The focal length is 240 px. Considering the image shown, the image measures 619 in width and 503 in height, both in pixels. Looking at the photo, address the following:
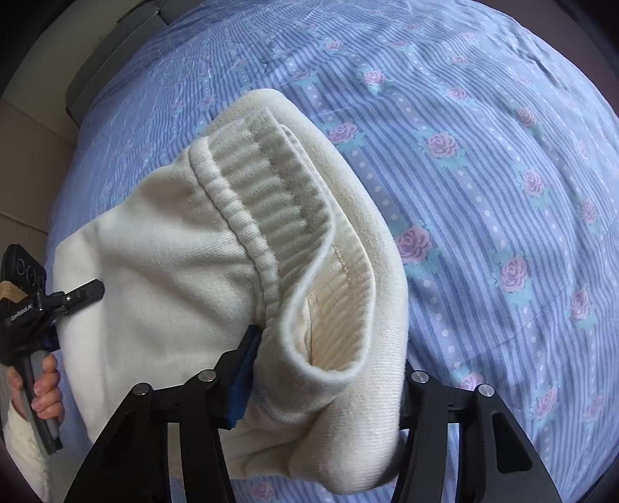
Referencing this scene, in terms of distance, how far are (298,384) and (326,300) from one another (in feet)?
0.111

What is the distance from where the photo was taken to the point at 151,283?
0.118 metres

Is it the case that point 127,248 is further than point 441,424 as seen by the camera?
Yes

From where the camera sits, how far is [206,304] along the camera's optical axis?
110mm

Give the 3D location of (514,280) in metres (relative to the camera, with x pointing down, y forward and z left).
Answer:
(0.008, 0.093, -0.108)

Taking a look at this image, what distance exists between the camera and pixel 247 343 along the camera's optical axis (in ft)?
0.311

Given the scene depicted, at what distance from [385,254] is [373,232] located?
1.0cm

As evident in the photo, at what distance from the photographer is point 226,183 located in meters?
0.108

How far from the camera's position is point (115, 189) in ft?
0.800

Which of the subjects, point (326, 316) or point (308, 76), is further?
point (308, 76)

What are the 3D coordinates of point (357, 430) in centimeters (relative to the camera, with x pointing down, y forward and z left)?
(5.6, 6.6, -1.5)

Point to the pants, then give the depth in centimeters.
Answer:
(163, 263), 11.2 centimeters

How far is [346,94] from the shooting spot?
0.488 ft

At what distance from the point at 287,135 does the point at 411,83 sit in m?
0.123

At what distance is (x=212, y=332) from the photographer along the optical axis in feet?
0.355

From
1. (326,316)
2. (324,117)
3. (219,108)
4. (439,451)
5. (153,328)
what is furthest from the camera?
(219,108)

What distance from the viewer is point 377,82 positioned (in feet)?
0.469
